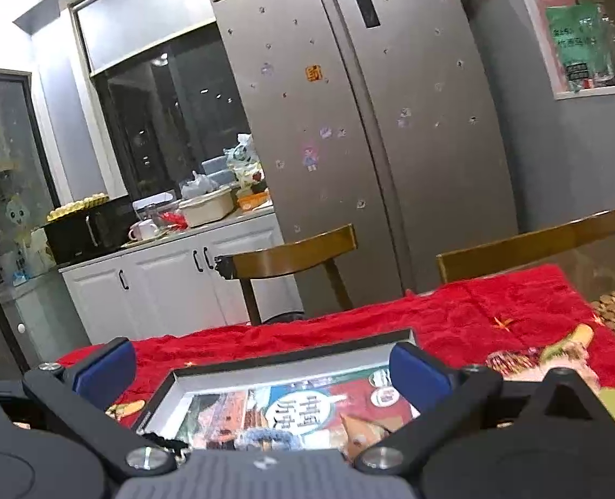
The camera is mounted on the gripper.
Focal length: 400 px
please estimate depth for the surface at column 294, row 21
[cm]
~130.5 centimetres.

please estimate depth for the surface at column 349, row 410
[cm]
~39.8 centimetres.

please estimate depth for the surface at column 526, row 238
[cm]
~73.6 centimetres.

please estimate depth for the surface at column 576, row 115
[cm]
~94.8 centimetres.

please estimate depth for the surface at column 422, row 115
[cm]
~137.1 centimetres.

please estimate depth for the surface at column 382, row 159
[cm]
~142.9 centimetres.

